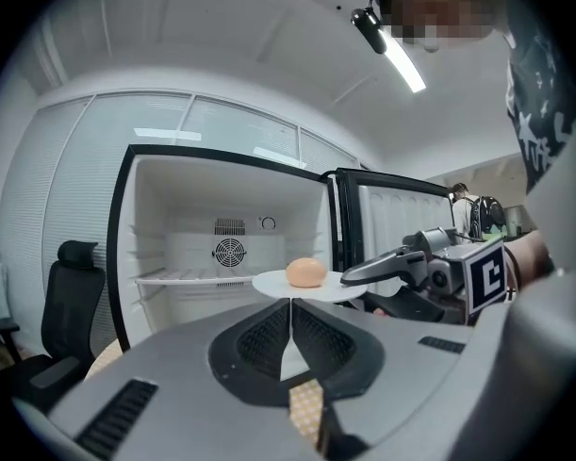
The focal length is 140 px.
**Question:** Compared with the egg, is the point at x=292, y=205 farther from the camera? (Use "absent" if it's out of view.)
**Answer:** Yes.

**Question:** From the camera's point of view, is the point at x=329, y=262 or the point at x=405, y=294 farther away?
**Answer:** The point at x=329, y=262.

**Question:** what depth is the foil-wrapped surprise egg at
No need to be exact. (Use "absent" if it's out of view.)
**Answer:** absent

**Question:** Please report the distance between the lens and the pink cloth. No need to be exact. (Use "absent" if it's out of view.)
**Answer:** absent

